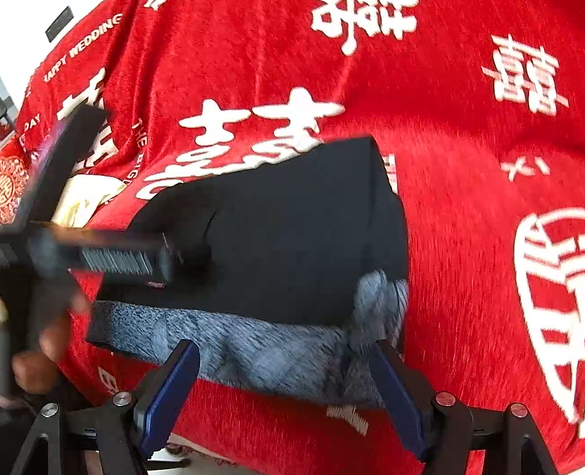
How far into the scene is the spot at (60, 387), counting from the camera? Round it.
About 9 inches.
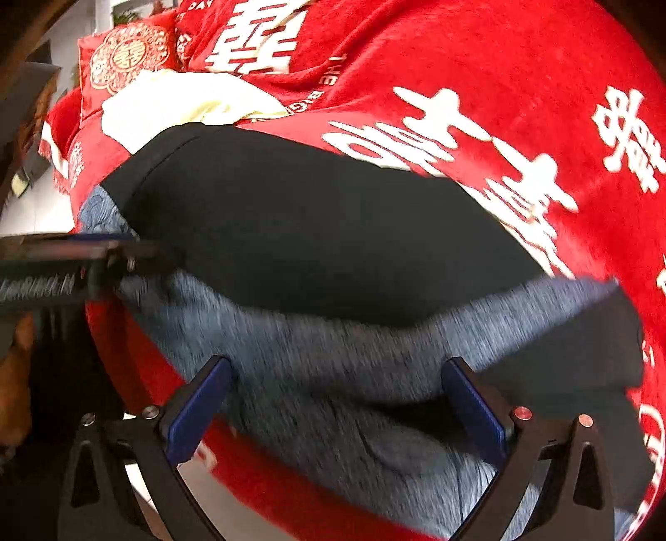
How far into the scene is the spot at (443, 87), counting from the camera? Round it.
About 12 inches.
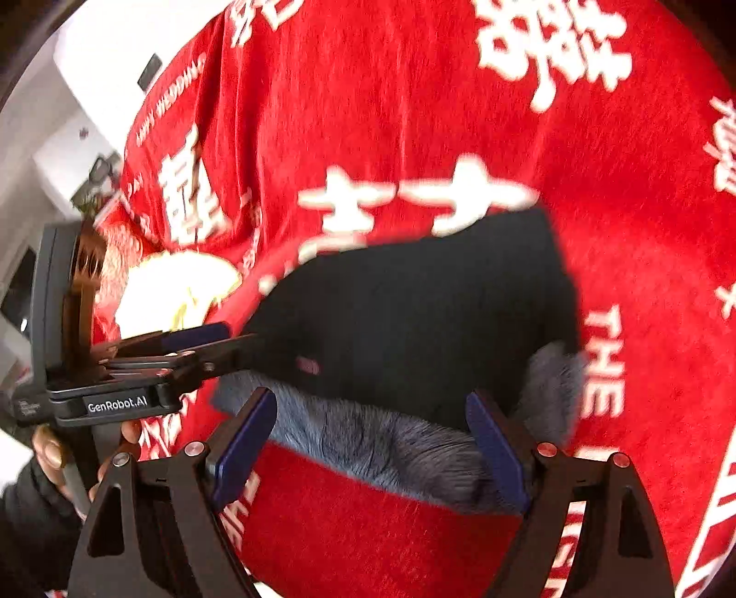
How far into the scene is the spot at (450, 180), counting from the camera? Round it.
About 12 inches.
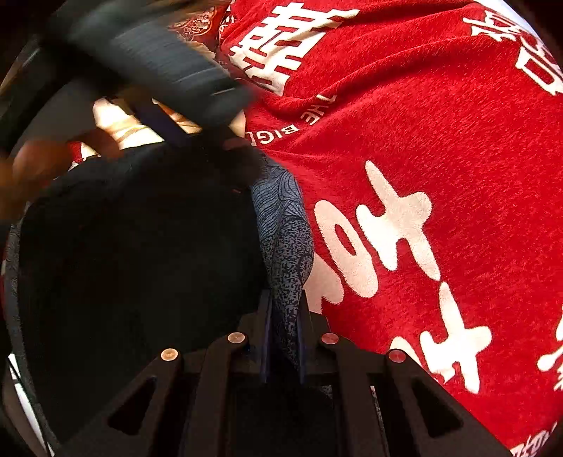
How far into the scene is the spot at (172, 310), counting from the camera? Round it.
About 4 inches.
